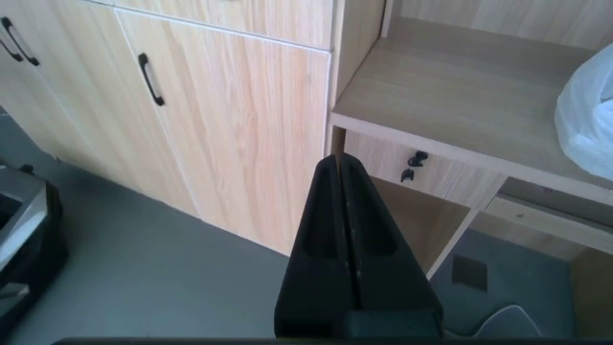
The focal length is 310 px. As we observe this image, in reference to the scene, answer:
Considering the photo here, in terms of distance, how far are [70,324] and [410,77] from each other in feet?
3.602

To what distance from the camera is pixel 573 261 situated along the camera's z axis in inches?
41.70

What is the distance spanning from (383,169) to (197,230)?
28.05 inches

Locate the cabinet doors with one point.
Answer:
(239, 115)

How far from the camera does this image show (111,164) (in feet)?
3.356

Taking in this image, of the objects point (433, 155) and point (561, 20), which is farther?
point (561, 20)

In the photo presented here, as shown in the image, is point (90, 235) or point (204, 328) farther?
point (90, 235)

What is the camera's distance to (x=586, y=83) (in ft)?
1.524

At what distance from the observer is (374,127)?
0.551 metres

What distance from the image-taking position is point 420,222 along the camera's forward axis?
96.7 centimetres

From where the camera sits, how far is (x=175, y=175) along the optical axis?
0.911 m

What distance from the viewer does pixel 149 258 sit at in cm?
100.5

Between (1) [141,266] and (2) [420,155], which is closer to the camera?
(2) [420,155]

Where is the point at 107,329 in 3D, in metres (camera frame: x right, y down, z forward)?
(-0.551, 0.427, 0.876)

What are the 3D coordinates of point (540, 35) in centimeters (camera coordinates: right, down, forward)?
(53.1, -31.6, 70.8)

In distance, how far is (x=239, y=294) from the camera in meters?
0.939

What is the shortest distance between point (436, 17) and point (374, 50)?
208 mm

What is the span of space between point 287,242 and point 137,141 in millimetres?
505
